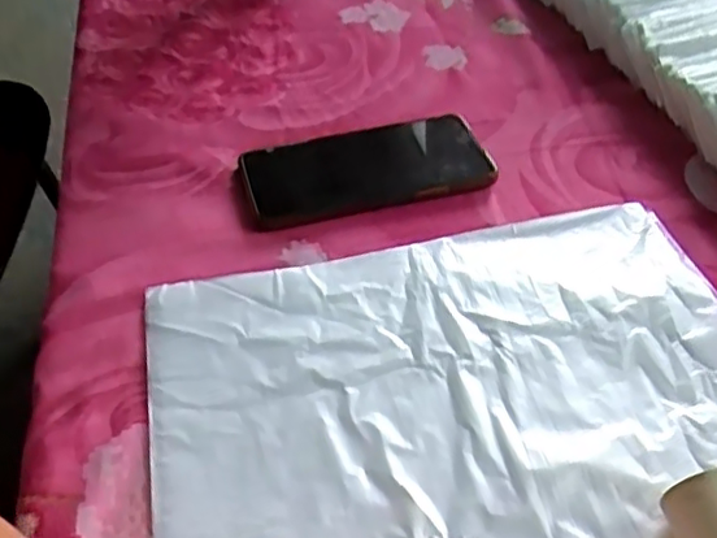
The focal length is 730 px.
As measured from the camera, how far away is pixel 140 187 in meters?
0.493

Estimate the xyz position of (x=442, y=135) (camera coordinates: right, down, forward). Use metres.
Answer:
(0.058, -0.092, 0.504)

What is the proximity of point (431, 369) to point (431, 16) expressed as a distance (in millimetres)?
370

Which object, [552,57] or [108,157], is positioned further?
[552,57]

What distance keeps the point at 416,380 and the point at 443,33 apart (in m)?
0.346

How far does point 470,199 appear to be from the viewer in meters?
0.469

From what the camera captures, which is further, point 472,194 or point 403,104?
point 403,104

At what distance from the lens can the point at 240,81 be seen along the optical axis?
0.570 metres

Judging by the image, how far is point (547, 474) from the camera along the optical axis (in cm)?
33.4

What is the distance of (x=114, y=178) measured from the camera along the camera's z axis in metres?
0.499

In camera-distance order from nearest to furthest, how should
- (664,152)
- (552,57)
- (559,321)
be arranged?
(559,321)
(664,152)
(552,57)

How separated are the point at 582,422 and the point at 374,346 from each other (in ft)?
0.366

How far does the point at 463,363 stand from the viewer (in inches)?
14.94

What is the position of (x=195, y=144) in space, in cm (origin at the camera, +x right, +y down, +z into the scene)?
(-11.6, -8.8, 51.9)

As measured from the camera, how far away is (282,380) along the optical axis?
37.6cm

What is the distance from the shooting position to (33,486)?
1.127 feet

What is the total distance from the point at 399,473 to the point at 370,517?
0.024 meters

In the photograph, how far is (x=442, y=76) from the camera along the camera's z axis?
0.567 metres

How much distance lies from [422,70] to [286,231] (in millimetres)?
200

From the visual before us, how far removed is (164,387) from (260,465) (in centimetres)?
7.0

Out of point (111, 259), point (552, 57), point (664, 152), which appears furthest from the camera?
point (552, 57)

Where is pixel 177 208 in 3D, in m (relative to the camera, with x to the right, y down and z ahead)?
(-0.118, -0.039, 0.475)
